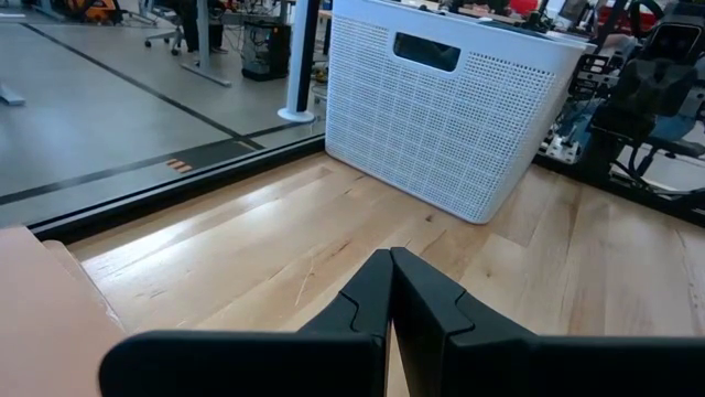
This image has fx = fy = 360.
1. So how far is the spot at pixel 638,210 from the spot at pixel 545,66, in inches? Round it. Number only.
16
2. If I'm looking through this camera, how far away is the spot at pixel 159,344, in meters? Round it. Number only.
0.03
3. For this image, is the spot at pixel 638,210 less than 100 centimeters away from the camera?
Yes
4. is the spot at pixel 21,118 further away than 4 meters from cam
No
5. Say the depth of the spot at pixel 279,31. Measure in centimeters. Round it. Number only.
373
